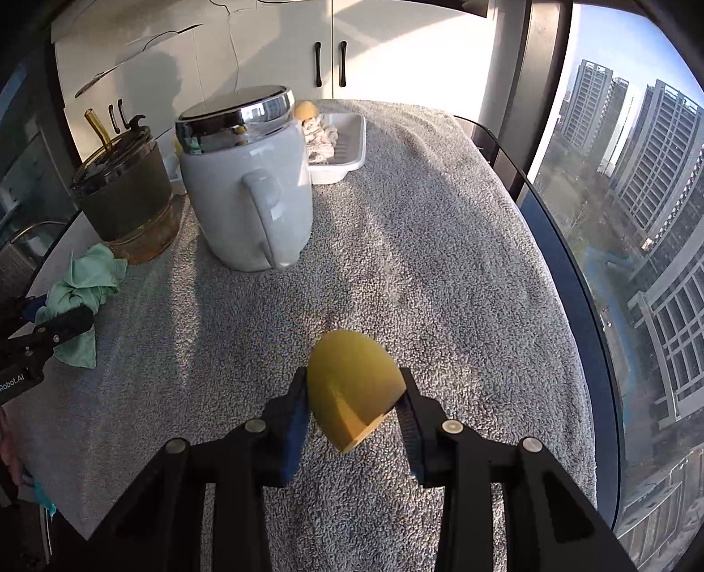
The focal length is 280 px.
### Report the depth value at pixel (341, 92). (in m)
Seen from the camera, pixel (341, 92) lies at a depth of 0.582 m.

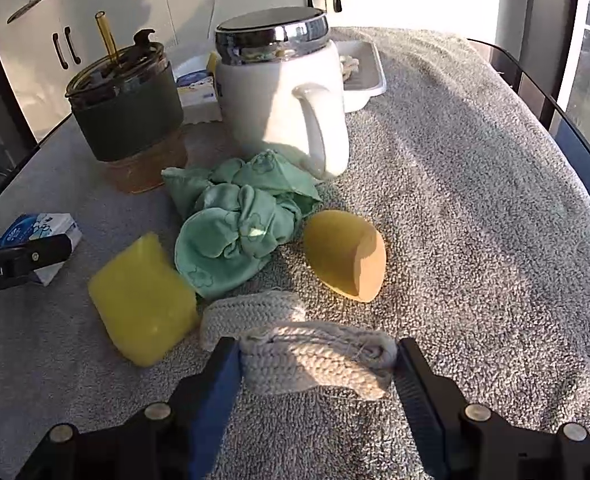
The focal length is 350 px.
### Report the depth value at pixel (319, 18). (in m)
Seen from the camera, pixel (319, 18) lies at a depth of 0.180 m.

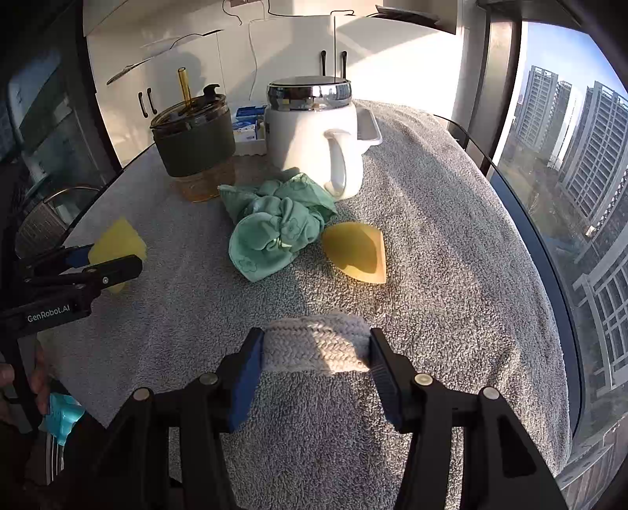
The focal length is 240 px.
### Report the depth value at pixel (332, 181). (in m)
Seen from the camera, pixel (332, 181) lies at a depth of 0.203 m.

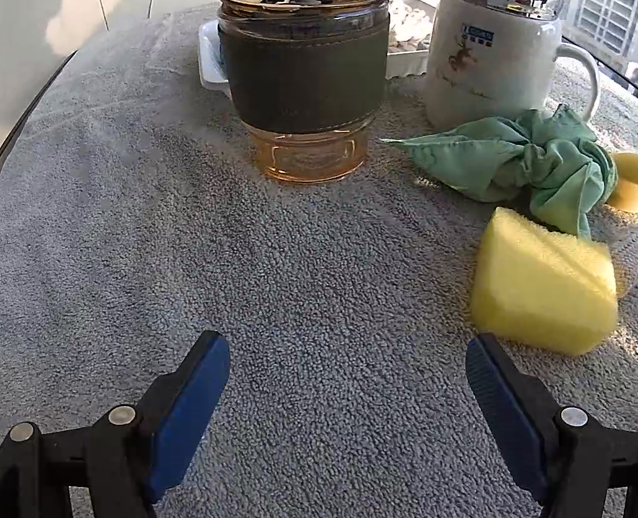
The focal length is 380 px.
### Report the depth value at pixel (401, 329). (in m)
Seen from the camera, pixel (401, 329) lies at a depth of 0.161 m.

